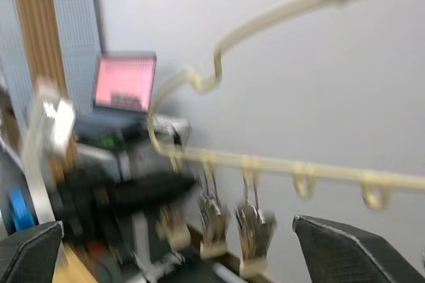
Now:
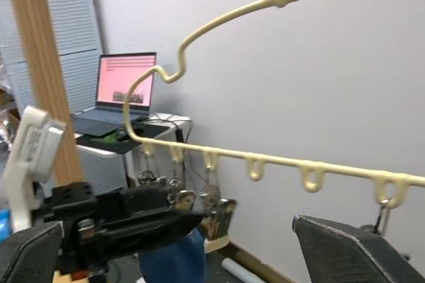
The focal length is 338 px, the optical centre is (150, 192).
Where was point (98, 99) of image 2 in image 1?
[95, 100]
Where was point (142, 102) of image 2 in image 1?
[140, 106]
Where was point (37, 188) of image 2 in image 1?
moved
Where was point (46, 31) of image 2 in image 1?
[49, 28]
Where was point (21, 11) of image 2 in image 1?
[24, 6]
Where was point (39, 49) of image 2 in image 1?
[42, 46]
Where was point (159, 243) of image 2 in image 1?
moved
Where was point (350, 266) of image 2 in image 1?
on the gripper
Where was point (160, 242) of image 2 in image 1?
moved
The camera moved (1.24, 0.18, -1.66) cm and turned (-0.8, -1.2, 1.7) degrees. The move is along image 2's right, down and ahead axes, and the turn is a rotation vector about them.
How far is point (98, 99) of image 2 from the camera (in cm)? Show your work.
Match in image 1: (95, 100)
Lens distortion: small
With the camera's turn undone = (95, 100) rotated by (0.8, 1.2, -1.7) degrees = (99, 97)
Shift in y = 97 - 99 = -2 px, too small to triangulate
Estimated depth ≈ 143.0 cm
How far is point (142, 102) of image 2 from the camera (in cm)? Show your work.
Match in image 1: (140, 106)
Lens distortion: small
With the camera's turn undone = (140, 106) rotated by (0.8, 1.2, -1.7) degrees = (144, 101)
Shift in x = 144 - 142 = 2 px, too small to triangulate
Estimated depth ≈ 125.3 cm
